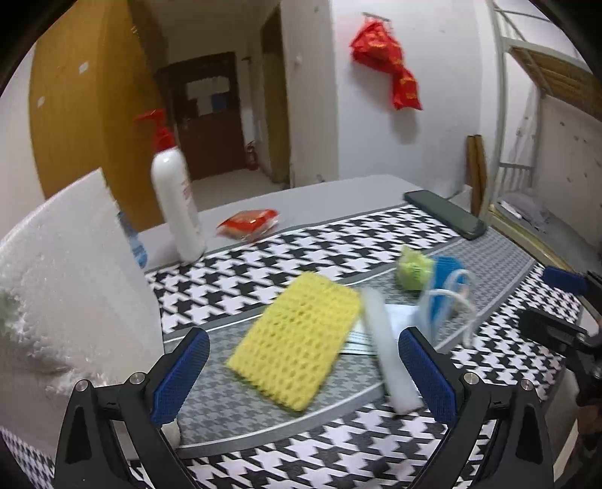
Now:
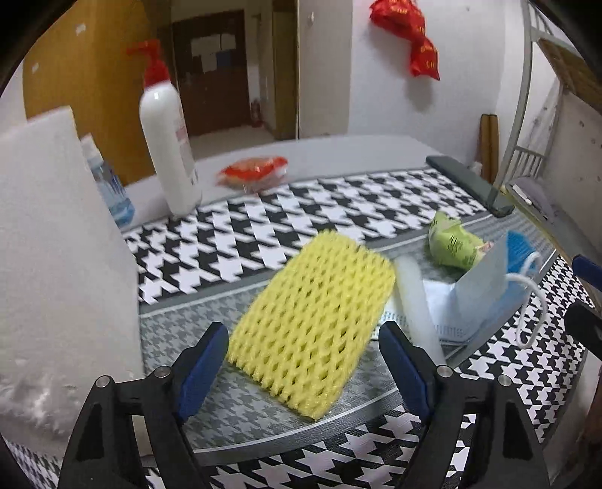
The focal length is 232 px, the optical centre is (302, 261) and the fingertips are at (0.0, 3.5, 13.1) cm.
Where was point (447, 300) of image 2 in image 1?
[410, 318]
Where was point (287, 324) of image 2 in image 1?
[275, 342]
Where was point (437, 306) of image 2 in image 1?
[399, 323]
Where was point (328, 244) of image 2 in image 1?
[306, 282]
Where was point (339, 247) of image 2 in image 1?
[315, 284]
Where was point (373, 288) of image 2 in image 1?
[341, 313]
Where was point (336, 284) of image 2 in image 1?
[312, 312]
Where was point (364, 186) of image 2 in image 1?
[344, 230]
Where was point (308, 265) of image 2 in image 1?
[291, 299]
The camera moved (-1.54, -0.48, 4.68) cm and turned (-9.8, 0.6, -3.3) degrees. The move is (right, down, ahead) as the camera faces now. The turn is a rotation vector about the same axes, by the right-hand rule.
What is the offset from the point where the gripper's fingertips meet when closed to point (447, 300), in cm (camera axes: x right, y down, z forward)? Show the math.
In image 1: (410, 318)
Lens distortion: too large to triangulate
Depth ~ 14.4 cm
Right of the camera ~ 10.6 cm
Down from the camera ~ 2.8 cm
From the fingertips = (right, down, depth) - fingertips = (10.6, 2.8, 14.4) - (0.0, 3.5, 13.1) = (10.6, -0.7, 1.3) cm
Is that point where the fingertips would close? no
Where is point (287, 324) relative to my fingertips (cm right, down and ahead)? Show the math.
In image 1: (275, 342)
Lens distortion: too large to triangulate
Depth ~ 12.4 cm
Right of the camera = (x - centre x) * depth / focal length = (287 - 302) * 12.4 / 232 = -0.8 cm
Down from the camera = (y - centre y) * depth / focal length = (324 - 261) * 12.4 / 232 = 3.4 cm
From the fingertips = (right, down, depth) - fingertips = (-0.8, 3.4, 12.4) - (0.0, 3.5, 13.1) = (-0.8, -0.1, -0.7) cm
Is that point where the fingertips would close? yes
